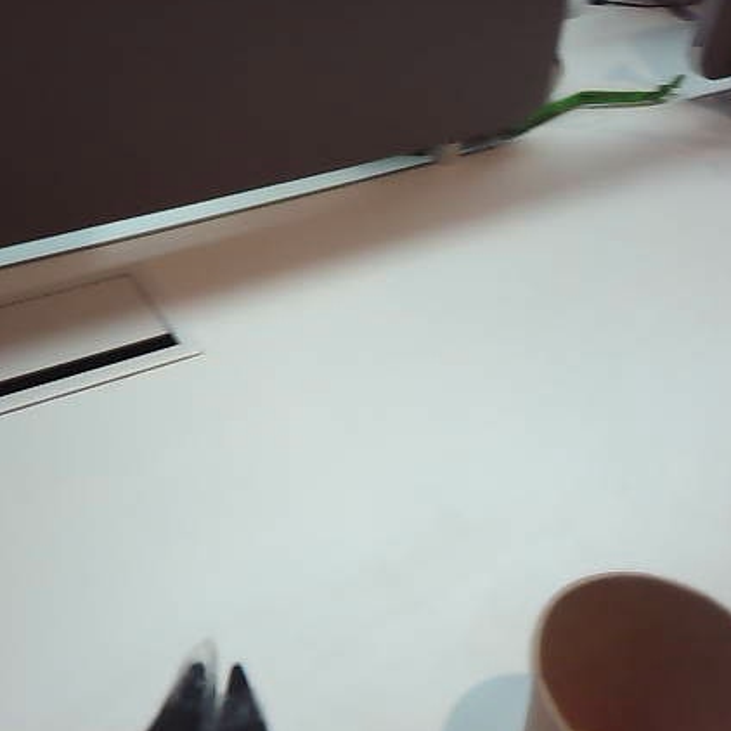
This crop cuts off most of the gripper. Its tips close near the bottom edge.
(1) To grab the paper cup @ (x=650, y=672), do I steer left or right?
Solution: right
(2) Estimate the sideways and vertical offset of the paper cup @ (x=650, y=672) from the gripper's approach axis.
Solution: 13.2 cm to the right and 14.1 cm down
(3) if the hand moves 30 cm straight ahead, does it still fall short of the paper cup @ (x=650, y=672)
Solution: no
